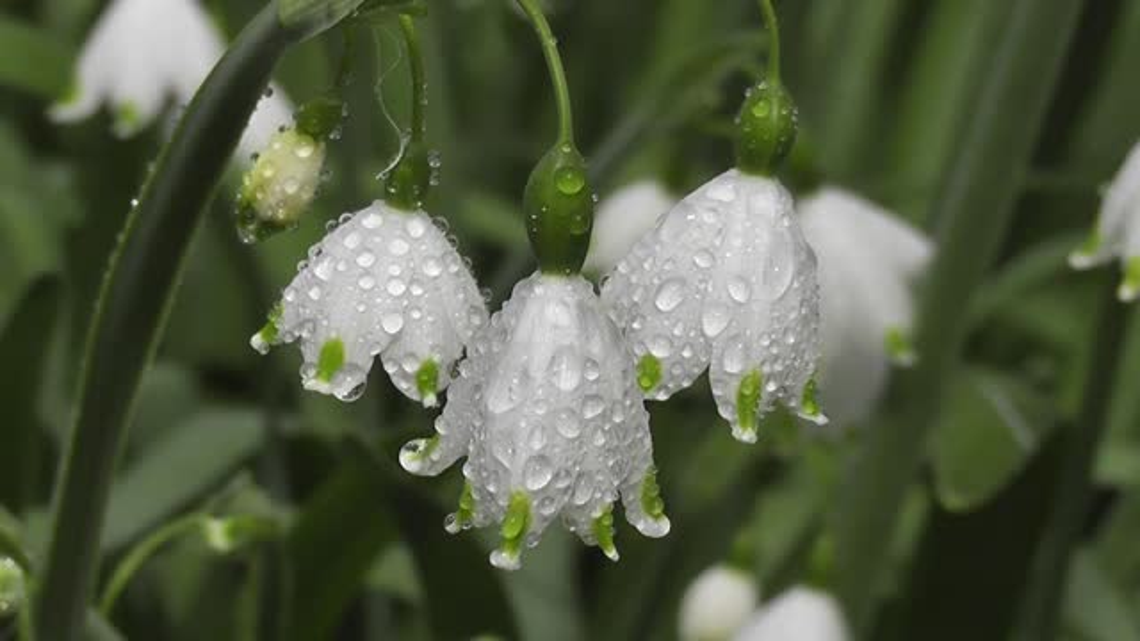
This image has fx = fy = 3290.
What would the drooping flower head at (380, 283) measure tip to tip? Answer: Approximately 2.4 cm
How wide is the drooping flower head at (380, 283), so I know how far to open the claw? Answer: Approximately 1.1 cm
